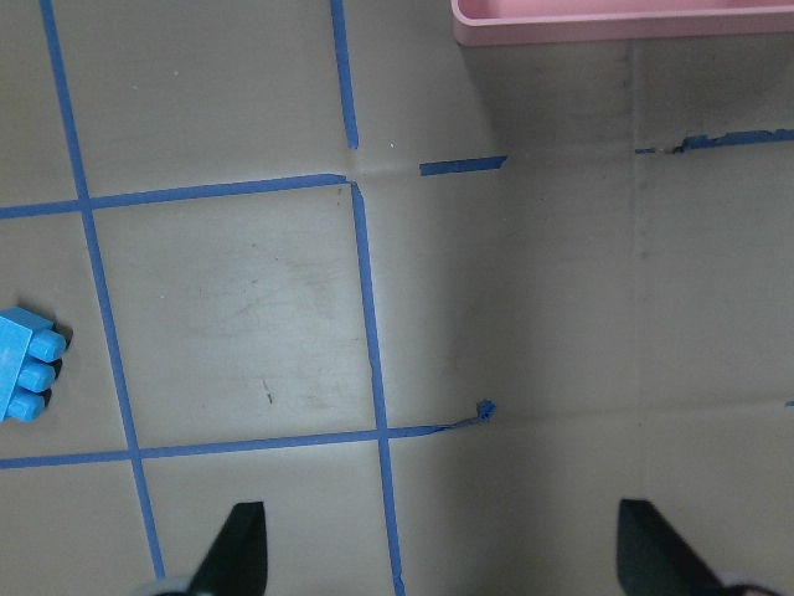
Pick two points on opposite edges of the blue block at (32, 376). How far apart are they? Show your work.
True span ~ 9.9 cm
Edges: (32, 313), (32, 420)
Span in the image = 420 - 313 = 107 px
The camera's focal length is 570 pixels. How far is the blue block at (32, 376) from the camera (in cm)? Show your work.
Depth = focal length * true span / span in the image = 570 * 9.9 / 107 = 52.7 cm
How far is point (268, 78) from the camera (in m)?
0.479
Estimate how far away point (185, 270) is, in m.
0.518
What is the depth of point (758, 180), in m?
0.489
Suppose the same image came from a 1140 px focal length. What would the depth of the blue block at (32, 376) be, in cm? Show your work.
Depth = focal length * true span / span in the image = 1140 * 9.9 / 107 = 105.5 cm
